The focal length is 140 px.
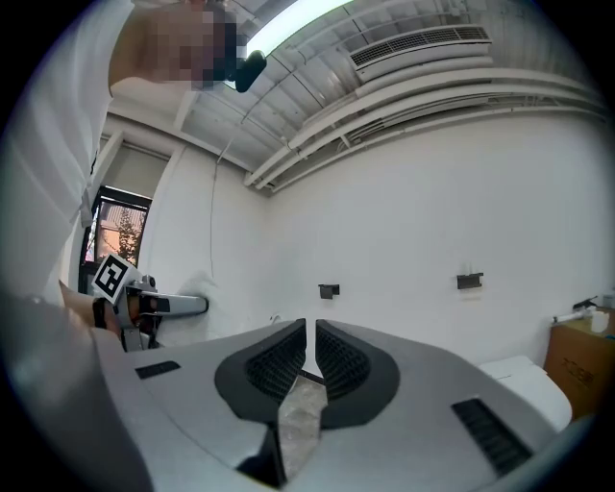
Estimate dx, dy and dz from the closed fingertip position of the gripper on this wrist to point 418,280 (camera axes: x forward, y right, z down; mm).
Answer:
(886, 884, 222)

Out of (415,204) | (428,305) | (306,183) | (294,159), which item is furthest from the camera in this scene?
(306,183)

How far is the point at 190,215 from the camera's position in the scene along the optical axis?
1.562 metres

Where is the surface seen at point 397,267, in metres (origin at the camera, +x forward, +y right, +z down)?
(1.124, 0.750, 0.185)

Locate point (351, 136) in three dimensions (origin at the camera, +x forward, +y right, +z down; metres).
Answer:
(1.451, 0.493, -1.303)

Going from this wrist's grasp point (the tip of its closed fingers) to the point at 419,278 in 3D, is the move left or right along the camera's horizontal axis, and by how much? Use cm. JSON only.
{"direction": "right", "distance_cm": 89.1}

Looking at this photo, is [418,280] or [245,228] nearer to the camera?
[418,280]

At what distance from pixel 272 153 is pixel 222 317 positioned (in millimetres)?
2484

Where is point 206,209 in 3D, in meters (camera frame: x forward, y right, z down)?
(1.729, -1.442, -0.503)

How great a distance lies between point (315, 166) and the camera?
72.86 inches

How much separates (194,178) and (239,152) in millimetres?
813

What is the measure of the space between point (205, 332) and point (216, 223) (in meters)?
2.044

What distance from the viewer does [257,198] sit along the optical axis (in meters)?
2.398

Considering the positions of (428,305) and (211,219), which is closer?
(428,305)

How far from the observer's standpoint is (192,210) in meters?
1.585

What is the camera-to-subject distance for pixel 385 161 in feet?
4.371

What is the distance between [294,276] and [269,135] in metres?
2.022

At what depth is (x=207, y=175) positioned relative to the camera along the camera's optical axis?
69.20 inches

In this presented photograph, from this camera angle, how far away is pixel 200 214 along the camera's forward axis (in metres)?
1.661

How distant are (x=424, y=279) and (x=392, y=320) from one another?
0.432 meters

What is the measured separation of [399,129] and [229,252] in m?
2.644

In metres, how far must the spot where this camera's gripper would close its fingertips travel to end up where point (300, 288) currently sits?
1.722

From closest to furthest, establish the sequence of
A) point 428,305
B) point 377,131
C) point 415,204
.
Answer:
point 428,305, point 415,204, point 377,131

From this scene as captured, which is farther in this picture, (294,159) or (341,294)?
(294,159)

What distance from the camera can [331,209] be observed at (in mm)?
1686

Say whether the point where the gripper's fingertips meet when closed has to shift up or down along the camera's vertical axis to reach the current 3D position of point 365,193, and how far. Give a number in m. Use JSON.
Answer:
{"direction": "up", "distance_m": 0.613}

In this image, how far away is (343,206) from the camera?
1.587m
